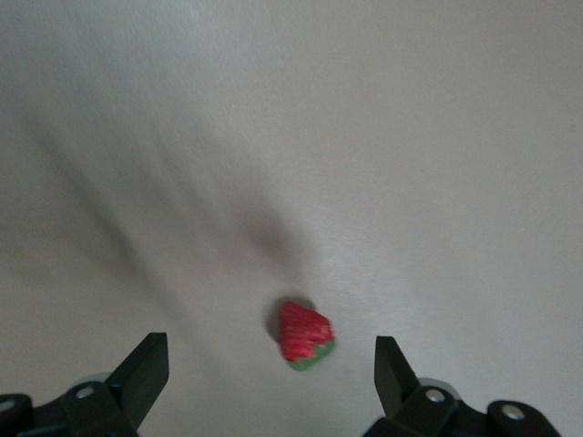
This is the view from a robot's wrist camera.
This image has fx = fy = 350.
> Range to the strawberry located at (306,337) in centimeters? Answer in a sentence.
Seen from the camera, the strawberry located at (306,337) lies at a depth of 18.4 centimetres.
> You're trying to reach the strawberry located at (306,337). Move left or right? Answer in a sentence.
For alignment with the strawberry located at (306,337), the direction of travel is right.
